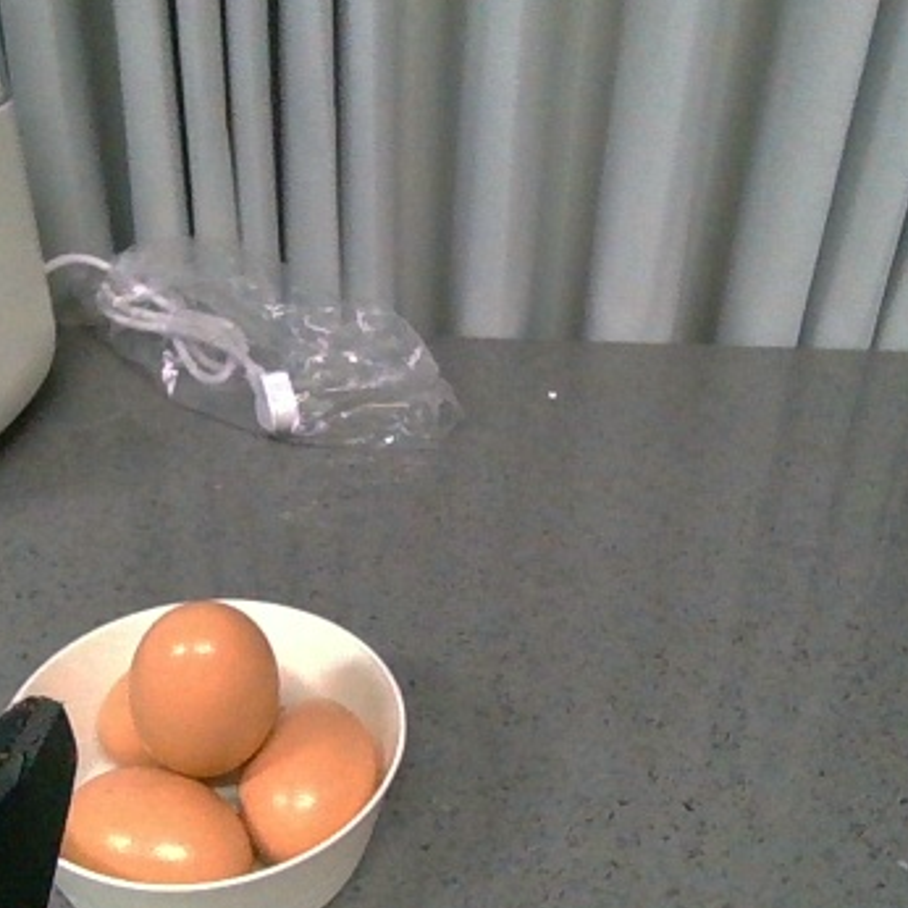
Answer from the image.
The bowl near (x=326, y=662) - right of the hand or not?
No.
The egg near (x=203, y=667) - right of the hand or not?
No.
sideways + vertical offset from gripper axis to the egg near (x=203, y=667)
Shift 6 centimetres left and 12 centimetres down.
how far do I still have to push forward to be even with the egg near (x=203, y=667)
Still 15 centimetres.
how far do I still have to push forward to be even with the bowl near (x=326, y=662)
The bowl near (x=326, y=662): 20 centimetres.
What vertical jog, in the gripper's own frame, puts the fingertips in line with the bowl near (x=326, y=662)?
Shift 15 centimetres down.
